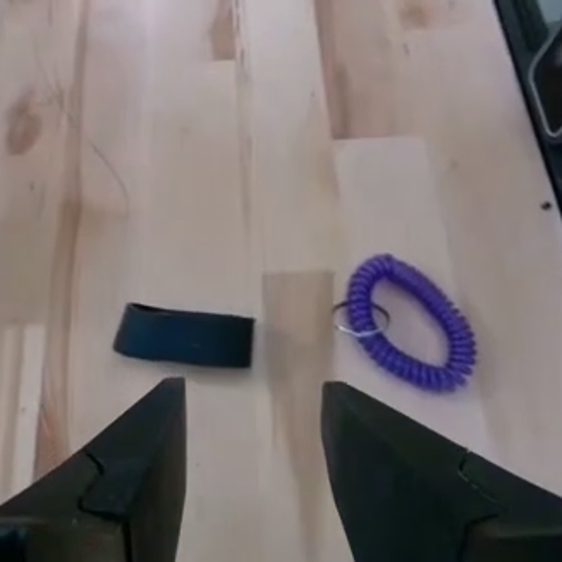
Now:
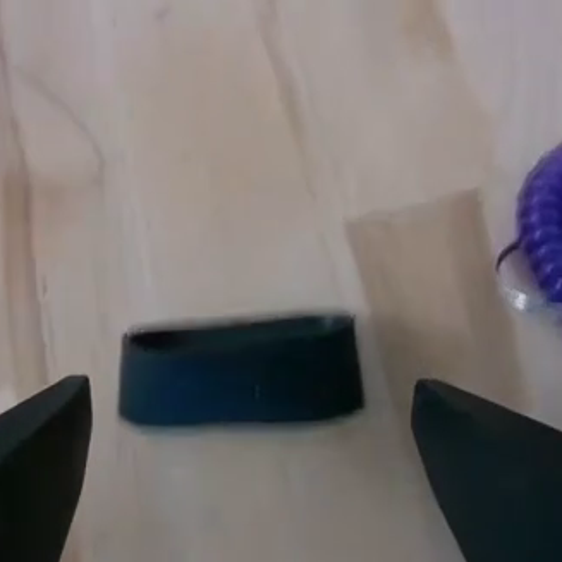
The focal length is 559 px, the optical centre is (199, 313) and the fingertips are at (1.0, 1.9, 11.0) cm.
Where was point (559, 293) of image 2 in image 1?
[357, 326]
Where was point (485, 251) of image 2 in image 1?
[330, 303]
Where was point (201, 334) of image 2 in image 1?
[172, 311]
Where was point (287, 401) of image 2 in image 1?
[211, 352]
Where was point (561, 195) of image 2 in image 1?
[369, 281]
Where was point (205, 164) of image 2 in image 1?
[190, 222]
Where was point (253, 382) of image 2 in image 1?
[195, 339]
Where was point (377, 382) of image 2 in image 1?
[260, 357]
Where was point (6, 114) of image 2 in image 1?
[73, 164]
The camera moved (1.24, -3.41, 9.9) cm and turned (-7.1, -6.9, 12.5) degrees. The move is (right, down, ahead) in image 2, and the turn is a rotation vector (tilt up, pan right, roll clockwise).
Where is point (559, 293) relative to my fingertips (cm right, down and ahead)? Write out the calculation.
Match in image 1: (357, 326)
Lens distortion: small
Corrected for the turn = (357, 326) rotated by (7.1, 6.9, -12.5) degrees = (425, 212)
Shift in x = 425 - 559 = -134 px
Pixels from centre = 425 - 199 = 226 px
Depth = (focal length × move right - pixels from centre × move ahead) / shift = (559 × 1.24 - 226 × 9.9) / (-134) = (693.16 - 2237.4) / (-134) = -1544.24 / (-134) = 11.5 cm
Right of the camera = (x - centre x) × depth / focal length = (559 - 199) × 11.5 / 559 = 7.4 cm
Down from the camera = (y - centre y) × depth / focal length = (293 - 313) × 11.5 / 559 = -0.4 cm
From the fingertips = (right, down, depth) - fingertips = (7.4, -0.4, 11.5) - (1.0, 1.9, 11.0) = (6.4, -2.3, 0.5) cm
Is that point where the fingertips would close? no
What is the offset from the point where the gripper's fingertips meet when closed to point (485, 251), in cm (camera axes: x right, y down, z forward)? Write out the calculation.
Match in image 1: (330, 303)
Lens distortion: small
Corrected for the turn = (330, 303) rotated by (7.1, 6.9, -12.5) degrees = (392, 195)
Shift in x = 392 - 485 = -93 px
Pixels from centre = 392 - 199 = 193 px
Depth = (focal length × move right - pixels from centre × move ahead) / shift = (559 × 1.24 - 193 × 9.9) / (-93) = (693.16 - 1910.7) / (-93) = -1217.54 / (-93) = 13.1 cm
Right of the camera = (x - centre x) × depth / focal length = (485 - 199) × 13.1 / 559 = 6.7 cm
Down from the camera = (y - centre y) × depth / focal length = (251 - 313) × 13.1 / 559 = -1.5 cm
From the fingertips = (right, down, depth) - fingertips = (6.7, -1.5, 13.1) - (1.0, 1.9, 11.0) = (5.7, -3.4, 2.1) cm
Is that point where the fingertips would close? no
